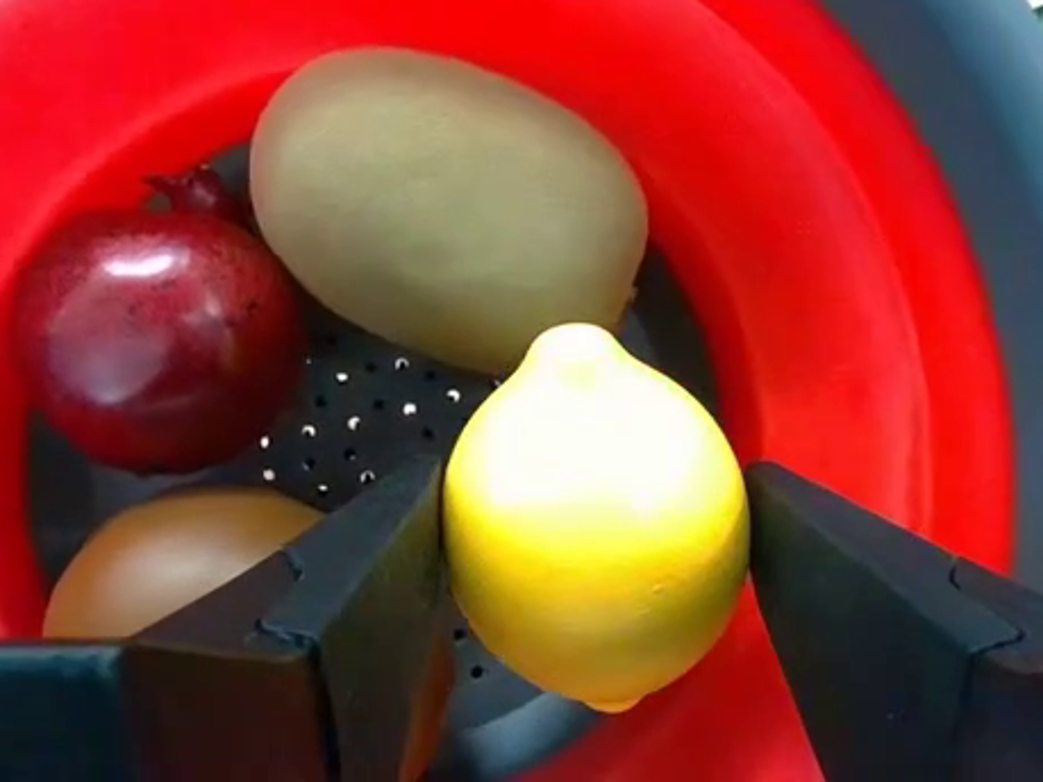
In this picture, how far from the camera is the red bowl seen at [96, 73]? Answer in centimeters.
Looks like 11.9 centimeters.
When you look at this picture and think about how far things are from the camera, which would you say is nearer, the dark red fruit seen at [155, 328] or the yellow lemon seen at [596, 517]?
Should be the yellow lemon.
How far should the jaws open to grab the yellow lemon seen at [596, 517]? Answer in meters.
About 0.041 meters, judging by the image.
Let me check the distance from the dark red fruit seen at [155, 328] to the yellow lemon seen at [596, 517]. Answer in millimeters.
Around 76 millimeters.
